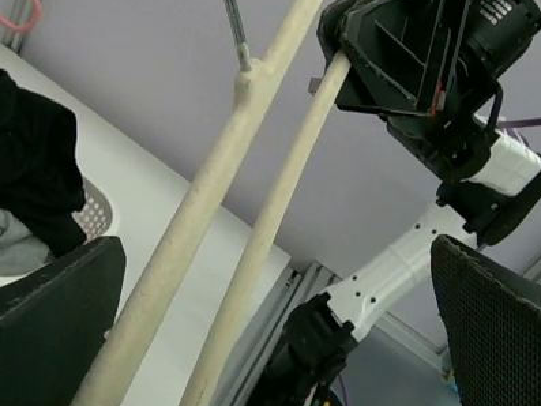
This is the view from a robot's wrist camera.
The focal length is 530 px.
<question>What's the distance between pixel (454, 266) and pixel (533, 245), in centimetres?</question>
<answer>82.7</answer>
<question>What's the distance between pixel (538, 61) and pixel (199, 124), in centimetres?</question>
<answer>56.7</answer>
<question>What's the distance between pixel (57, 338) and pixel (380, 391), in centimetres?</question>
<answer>79.9</answer>
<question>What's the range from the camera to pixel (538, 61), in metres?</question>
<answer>0.763</answer>
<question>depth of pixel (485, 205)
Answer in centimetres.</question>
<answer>62.4</answer>
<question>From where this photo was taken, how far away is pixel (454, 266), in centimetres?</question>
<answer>12.9</answer>
